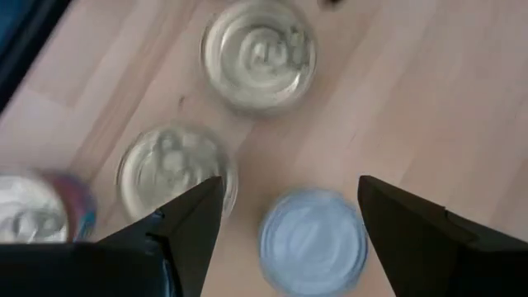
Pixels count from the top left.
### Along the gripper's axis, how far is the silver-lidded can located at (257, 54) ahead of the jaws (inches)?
Counting only the direction the gripper points, the silver-lidded can located at (257, 54) is ahead of the jaw tips by 4.5 inches.

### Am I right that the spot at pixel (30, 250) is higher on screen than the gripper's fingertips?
No.

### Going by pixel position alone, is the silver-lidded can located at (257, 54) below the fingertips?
No.

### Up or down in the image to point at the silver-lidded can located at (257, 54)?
To point straight at the silver-lidded can located at (257, 54), the robot's hand shifts in its camera picture up.

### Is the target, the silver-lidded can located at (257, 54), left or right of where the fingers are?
The silver-lidded can located at (257, 54) is positioned to the gripper's left.

